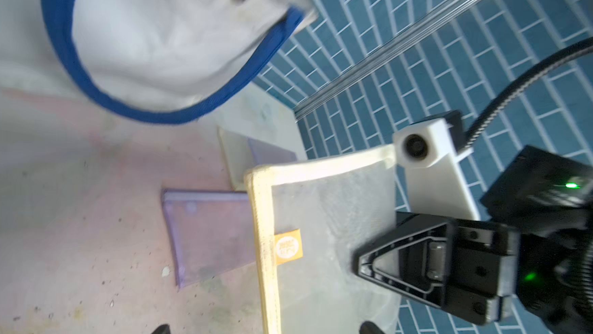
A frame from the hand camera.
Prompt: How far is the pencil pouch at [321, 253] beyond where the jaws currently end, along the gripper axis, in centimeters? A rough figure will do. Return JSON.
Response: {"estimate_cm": 6}

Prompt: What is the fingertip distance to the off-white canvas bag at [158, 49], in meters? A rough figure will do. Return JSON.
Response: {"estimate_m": 0.20}

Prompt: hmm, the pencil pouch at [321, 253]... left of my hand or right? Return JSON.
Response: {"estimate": "right"}

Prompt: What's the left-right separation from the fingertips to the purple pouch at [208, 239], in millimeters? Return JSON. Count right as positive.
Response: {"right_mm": -83}

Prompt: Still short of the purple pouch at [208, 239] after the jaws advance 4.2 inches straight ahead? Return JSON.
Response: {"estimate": true}

